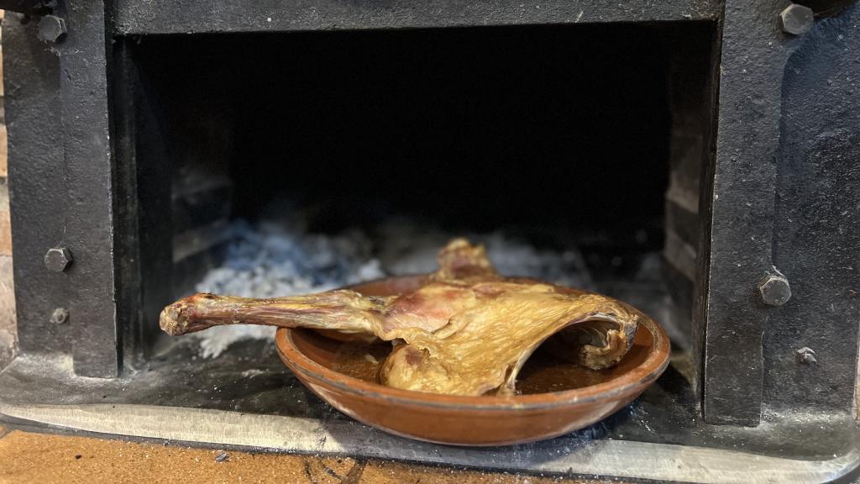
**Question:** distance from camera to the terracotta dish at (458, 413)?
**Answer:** I'd say 0.571 metres.

